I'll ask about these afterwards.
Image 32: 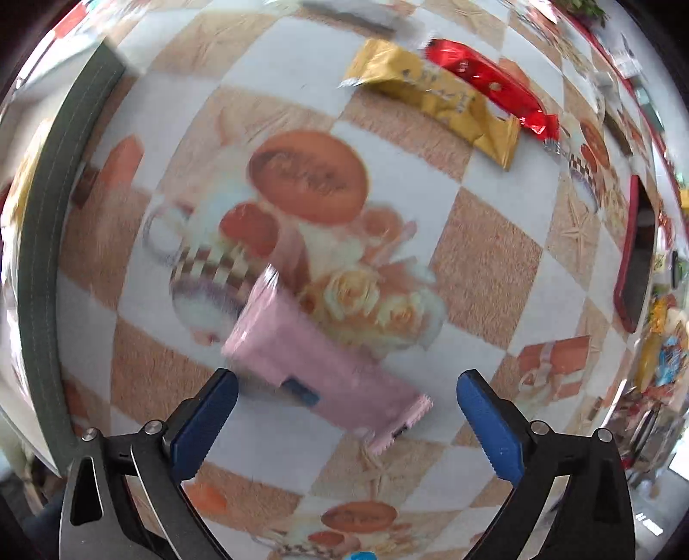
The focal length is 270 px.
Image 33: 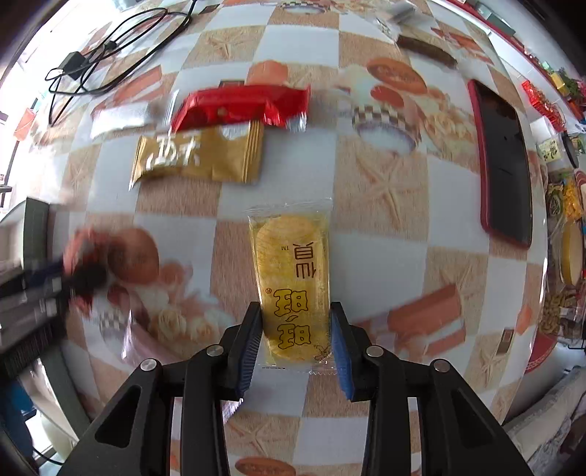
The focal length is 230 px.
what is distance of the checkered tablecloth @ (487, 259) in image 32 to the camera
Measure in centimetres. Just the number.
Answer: 12.4
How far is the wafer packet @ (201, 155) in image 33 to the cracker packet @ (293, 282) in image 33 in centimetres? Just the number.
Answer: 10.0
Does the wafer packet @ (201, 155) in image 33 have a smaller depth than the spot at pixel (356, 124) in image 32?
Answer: No
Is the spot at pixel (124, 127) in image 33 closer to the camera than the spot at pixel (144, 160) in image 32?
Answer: No
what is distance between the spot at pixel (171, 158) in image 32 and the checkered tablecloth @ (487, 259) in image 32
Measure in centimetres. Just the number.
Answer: 16.9
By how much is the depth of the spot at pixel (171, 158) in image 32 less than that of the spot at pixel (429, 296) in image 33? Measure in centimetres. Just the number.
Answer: 3.6
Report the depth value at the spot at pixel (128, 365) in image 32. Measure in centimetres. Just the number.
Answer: 10.6
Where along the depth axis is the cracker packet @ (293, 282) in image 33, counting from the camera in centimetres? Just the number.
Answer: 10.7
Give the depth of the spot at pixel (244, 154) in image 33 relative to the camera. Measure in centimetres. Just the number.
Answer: 13.1
